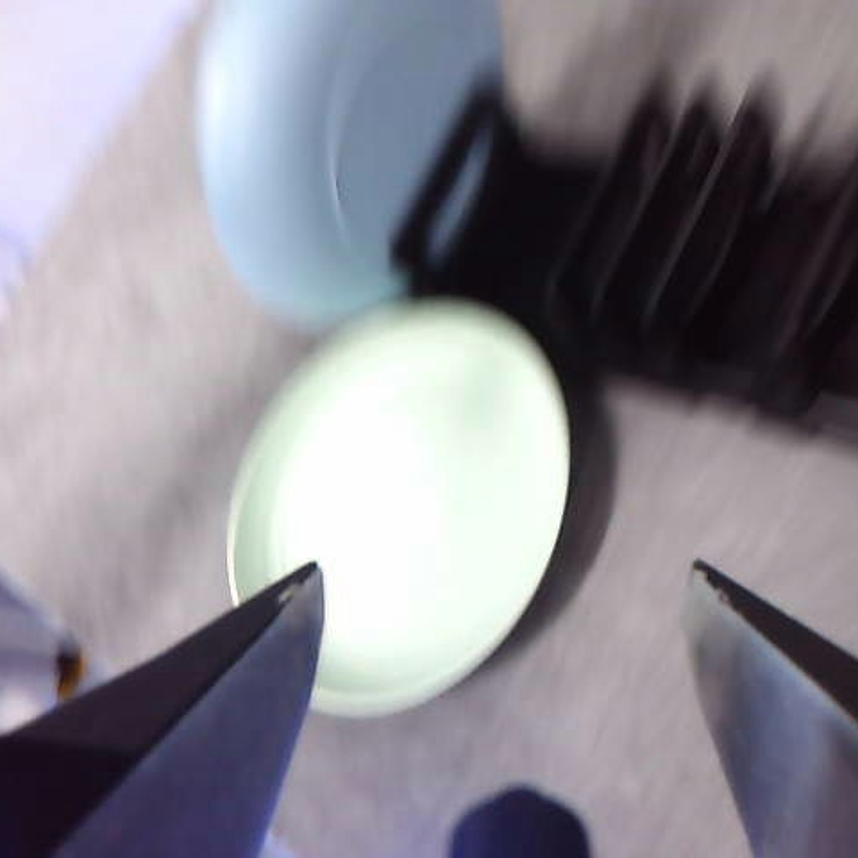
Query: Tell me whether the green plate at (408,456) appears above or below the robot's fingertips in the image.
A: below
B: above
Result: B
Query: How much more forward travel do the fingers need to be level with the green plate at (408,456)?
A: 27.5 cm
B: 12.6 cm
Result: A
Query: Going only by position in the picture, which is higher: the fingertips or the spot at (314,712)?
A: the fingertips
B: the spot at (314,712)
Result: A
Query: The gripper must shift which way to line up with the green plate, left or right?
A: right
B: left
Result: B
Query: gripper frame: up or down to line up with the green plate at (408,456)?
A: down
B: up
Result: A
